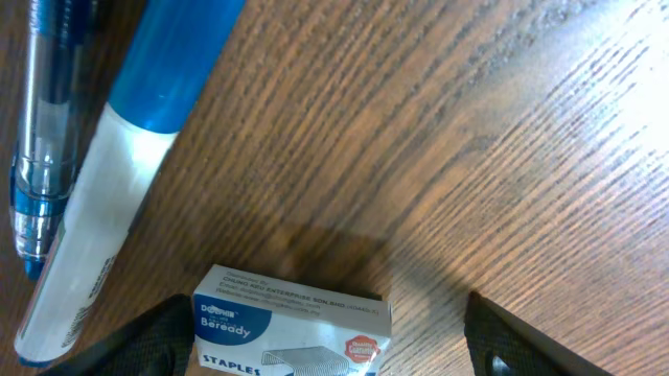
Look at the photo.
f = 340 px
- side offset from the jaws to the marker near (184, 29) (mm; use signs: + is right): -27
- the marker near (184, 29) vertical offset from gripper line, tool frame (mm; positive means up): 72
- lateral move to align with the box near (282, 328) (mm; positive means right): -12
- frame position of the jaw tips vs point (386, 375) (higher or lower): higher
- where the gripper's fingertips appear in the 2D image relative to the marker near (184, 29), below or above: below
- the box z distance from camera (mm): 87
